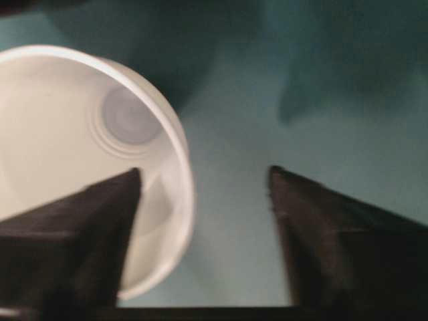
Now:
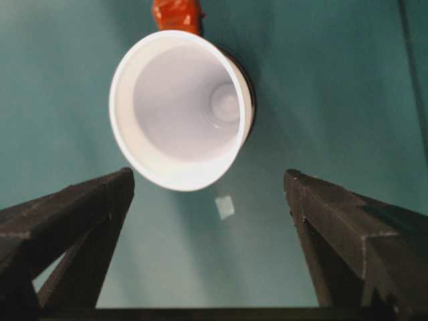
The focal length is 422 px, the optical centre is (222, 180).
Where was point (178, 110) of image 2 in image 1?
out of view
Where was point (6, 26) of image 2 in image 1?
out of view
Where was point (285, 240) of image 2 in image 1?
[267, 165]
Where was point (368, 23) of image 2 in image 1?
out of view
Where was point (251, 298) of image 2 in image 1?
[231, 268]
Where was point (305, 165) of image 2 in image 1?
[280, 21]
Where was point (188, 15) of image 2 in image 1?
out of view
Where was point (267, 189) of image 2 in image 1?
[220, 78]
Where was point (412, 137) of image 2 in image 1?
out of view
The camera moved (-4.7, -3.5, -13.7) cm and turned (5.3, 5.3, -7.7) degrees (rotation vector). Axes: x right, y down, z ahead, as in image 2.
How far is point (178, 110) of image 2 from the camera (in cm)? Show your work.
In image 1: out of view, so can't triangulate
Depth by eye ≈ 26.5 cm
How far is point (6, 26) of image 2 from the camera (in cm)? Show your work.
In image 1: out of view, so can't triangulate
Depth by eye ≈ 29.1 cm
